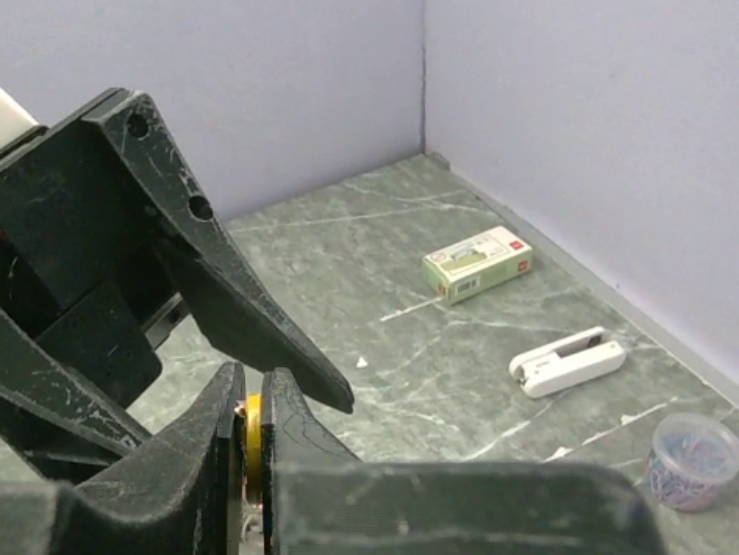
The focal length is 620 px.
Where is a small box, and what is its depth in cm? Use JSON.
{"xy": [466, 268], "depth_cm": 68.1}
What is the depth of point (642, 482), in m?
0.51
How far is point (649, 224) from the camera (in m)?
0.61
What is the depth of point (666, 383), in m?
0.58
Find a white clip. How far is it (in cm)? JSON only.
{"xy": [577, 360], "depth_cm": 58.0}
